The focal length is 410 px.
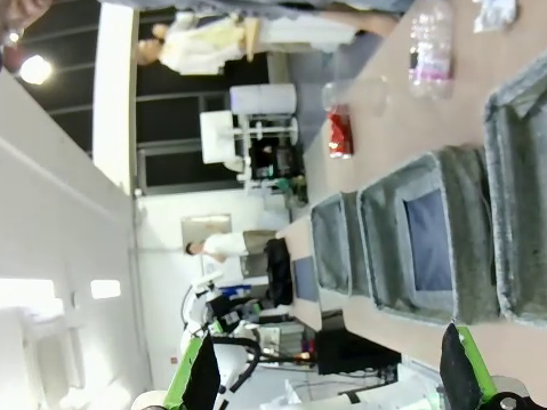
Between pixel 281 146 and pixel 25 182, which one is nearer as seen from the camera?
pixel 25 182

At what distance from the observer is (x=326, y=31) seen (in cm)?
280.3

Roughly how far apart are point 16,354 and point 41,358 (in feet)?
1.129

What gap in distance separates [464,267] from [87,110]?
20.861 ft

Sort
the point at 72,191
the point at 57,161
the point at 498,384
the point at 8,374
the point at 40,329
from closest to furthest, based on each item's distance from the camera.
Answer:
the point at 498,384 < the point at 8,374 < the point at 40,329 < the point at 57,161 < the point at 72,191

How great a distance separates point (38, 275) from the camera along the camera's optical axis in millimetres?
2791

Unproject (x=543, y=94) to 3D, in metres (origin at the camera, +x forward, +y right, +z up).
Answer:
(0.330, 0.252, 0.109)

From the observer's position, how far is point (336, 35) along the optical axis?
2.840 m

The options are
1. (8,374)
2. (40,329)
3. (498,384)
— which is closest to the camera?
(498,384)

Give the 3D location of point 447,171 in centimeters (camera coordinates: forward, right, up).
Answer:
(46.1, 20.1, 4.1)

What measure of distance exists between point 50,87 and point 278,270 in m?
5.306

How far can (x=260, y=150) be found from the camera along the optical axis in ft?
16.817

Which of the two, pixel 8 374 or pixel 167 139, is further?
pixel 167 139

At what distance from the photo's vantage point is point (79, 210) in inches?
153.43

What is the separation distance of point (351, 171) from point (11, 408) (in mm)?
2398

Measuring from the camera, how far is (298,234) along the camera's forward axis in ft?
7.293

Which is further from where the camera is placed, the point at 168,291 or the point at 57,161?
the point at 168,291

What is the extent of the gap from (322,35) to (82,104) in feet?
14.511

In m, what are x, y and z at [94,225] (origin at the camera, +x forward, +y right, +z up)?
(4.299, -1.954, -0.202)

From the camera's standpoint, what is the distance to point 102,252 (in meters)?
4.413

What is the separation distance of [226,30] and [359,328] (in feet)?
9.824

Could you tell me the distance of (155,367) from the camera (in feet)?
17.743

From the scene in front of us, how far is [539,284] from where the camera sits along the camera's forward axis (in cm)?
35.7
